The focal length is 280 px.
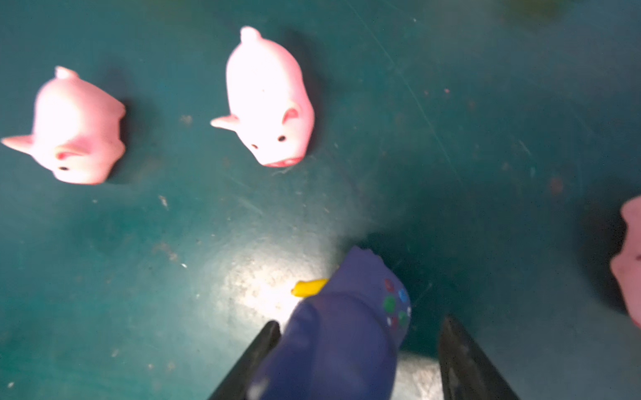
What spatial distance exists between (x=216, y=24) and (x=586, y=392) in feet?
0.695

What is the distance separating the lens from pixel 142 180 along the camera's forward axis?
151 mm

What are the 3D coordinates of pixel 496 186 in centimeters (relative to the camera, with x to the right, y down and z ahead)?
(7.0, -0.5, 10.4)

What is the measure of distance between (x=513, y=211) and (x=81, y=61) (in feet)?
0.729

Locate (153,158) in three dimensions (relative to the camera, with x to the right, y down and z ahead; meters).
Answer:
(-0.082, -0.020, 0.148)

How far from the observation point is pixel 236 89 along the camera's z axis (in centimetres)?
10.5

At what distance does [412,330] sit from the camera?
11.5 centimetres

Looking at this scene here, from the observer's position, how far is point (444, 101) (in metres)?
0.108

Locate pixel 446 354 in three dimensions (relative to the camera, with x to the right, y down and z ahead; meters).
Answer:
(0.041, 0.046, 0.088)

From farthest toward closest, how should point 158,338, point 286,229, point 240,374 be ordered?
point 158,338
point 286,229
point 240,374

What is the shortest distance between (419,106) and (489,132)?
2.9 cm

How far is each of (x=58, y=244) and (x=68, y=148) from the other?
0.208 feet

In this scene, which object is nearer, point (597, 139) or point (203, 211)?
point (597, 139)

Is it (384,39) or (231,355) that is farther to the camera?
(231,355)

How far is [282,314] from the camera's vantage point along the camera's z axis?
0.131 metres

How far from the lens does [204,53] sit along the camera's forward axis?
0.455 feet

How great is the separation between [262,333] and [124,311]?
0.339 ft

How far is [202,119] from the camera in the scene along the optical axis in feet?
0.459

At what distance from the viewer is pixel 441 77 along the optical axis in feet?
0.354

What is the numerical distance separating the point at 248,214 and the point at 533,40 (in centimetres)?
13.8

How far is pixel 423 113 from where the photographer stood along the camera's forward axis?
0.363ft

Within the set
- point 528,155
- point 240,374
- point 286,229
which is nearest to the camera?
point 240,374

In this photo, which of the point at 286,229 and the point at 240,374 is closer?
the point at 240,374
